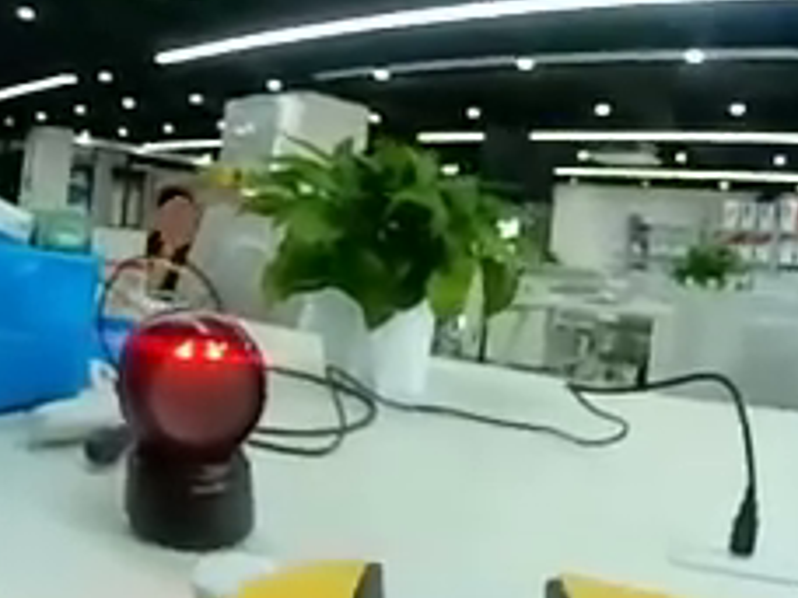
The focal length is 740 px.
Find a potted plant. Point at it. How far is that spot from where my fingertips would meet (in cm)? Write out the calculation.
Where the fingertips would meet: pixel (548, 516), depth ≈ 12.8 cm
Potted plant: pixel (390, 232), depth ≈ 83.8 cm
Forward = object depth - fingertip depth = 83.8 - 12.8 = 71.0 cm
Right of the fingertips ≈ -12.1 cm
Down from the fingertips ≈ -3.6 cm
Straight-line distance = √(forward² + right² + down²) = √(71.0² + (-12.1)² + (-3.6)²) = 72.1 cm
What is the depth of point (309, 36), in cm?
477.8
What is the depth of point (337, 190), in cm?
84.7
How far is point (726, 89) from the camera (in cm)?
508.0
